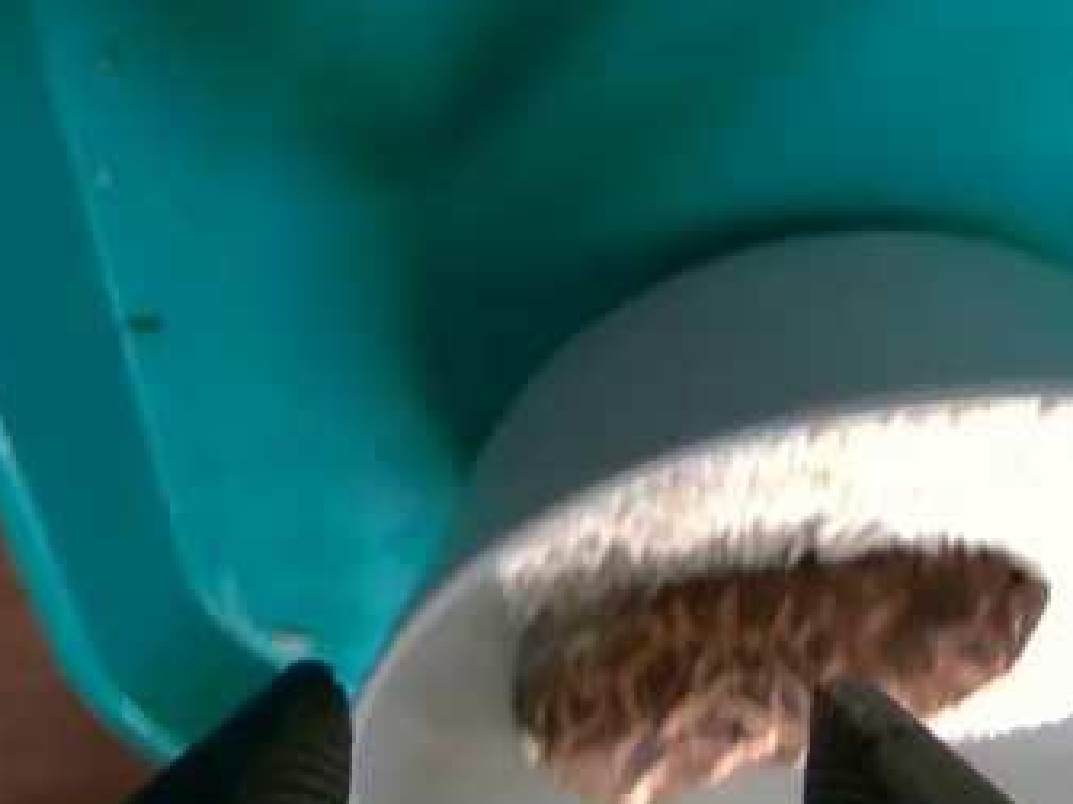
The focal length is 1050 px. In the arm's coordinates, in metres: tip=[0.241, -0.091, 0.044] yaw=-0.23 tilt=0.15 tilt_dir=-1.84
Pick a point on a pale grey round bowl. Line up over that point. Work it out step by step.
Pale grey round bowl: pixel (840, 331)
Spot straight below the gripper: (578, 376)
Offset right in the image ≈ 0.024 m
Offset up in the image ≈ 0.030 m
Image right, in the arm's axes = (cos(yaw), sin(yaw)) = (cos(-0.23), sin(-0.23)) = (0.974, -0.228)
Image up, in the arm's axes = (-sin(yaw), cos(yaw)) = (0.228, 0.974)
Move = offset right × image right + offset up × image up = 0.024 × (0.974, -0.228) + 0.030 × (0.228, 0.974) = (0.030, 0.024) m
New position = tip + move = (0.241, -0.091) + (0.030, 0.024) = (0.271, -0.067) m
Distance to move = √(0.030² + 0.024²) = 0.038 m
Lined up to begin with (within 0.02 m)? 0.038 ≥ 0.02, so no
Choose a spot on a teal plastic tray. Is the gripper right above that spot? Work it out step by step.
Teal plastic tray: pixel (514, 30)
Spot straight below the gripper: (578, 376)
Offset right in the image ≈ -0.007 m
Offset up in the image ≈ 0.047 m
Image right, in the arm's axes = (cos(yaw), sin(yaw)) = (cos(-0.23), sin(-0.23)) = (0.974, -0.228)
Image up, in the arm's axes = (-sin(yaw), cos(yaw)) = (0.228, 0.974)
Move = offset right × image right + offset up × image up = -0.007 × (0.974, -0.228) + 0.047 × (0.228, 0.974) = (0.004, 0.047) m
New position = tip + move = (0.241, -0.091) + (0.004, 0.047) = (0.245, -0.044) m
Distance to move = √(0.004² + 0.047²) = 0.047 m
Lined up (within 0.02 m)? 0.047 ≥ 0.02, so no
